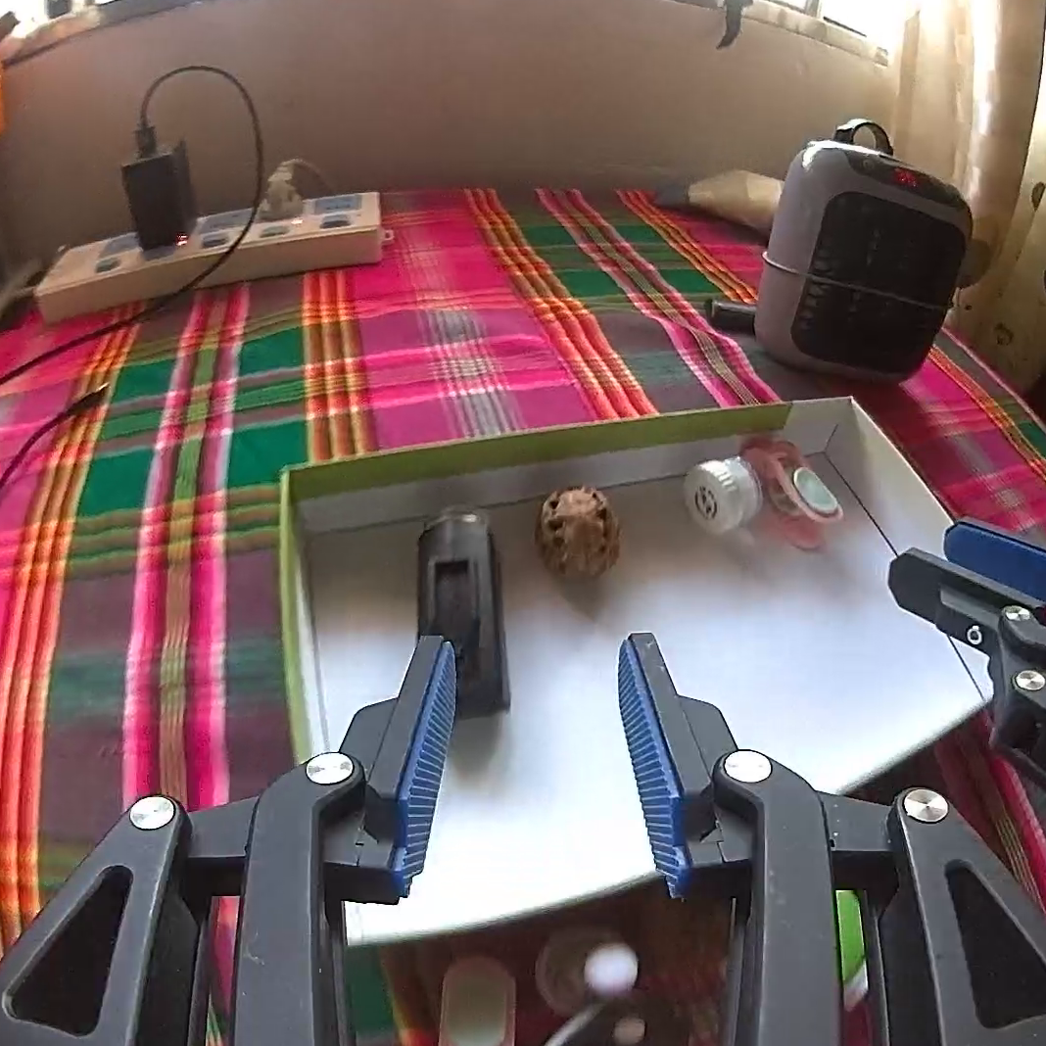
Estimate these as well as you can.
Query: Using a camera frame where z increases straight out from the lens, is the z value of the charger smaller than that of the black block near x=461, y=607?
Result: no
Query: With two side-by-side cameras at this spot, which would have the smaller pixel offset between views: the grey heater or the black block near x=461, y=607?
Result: the grey heater
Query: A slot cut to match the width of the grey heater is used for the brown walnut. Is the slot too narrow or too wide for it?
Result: too wide
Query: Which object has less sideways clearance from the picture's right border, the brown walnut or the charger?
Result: the brown walnut
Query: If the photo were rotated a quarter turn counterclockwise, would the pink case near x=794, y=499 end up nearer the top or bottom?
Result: top
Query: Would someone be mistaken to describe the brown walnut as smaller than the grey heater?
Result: no
